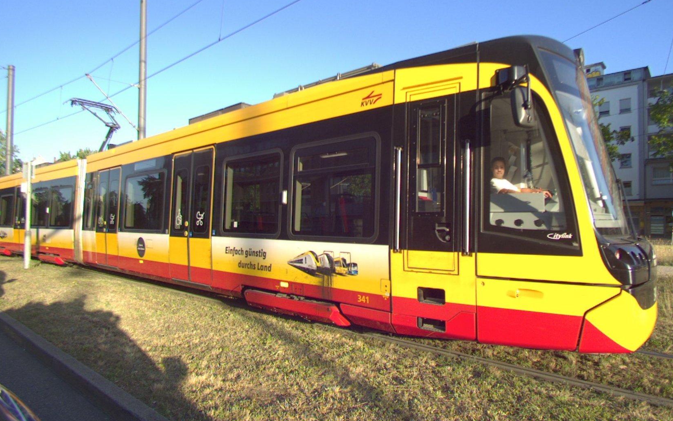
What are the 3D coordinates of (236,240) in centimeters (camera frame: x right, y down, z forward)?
(-157, 45, 639)

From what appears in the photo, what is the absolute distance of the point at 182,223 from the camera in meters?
7.76

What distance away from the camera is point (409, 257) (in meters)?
4.36

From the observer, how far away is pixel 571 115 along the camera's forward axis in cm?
520

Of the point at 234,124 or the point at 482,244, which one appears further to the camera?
the point at 234,124

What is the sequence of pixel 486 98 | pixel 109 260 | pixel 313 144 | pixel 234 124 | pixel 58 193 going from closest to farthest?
pixel 486 98
pixel 313 144
pixel 234 124
pixel 109 260
pixel 58 193

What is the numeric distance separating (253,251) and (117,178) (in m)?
5.65

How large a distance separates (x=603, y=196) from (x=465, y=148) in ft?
7.52

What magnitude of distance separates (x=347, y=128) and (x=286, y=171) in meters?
1.24

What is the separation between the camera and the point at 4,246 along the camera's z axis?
16.2 metres

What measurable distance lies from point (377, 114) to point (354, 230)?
132 centimetres

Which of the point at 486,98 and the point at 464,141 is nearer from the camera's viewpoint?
the point at 486,98

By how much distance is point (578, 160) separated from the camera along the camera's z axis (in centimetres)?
522

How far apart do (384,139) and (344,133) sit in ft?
1.88

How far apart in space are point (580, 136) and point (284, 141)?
392 cm

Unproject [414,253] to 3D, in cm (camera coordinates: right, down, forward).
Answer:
(83, 44, 432)

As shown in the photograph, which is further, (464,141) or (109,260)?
(109,260)

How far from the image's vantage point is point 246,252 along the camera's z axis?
6.17 metres

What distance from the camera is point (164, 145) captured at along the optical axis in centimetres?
819

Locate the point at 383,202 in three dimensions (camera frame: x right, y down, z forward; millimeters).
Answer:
(529, -81, 4577)

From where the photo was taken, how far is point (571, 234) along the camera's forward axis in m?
3.56

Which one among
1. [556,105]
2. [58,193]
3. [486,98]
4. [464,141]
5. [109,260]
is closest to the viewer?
[486,98]

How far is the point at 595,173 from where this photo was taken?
508 centimetres
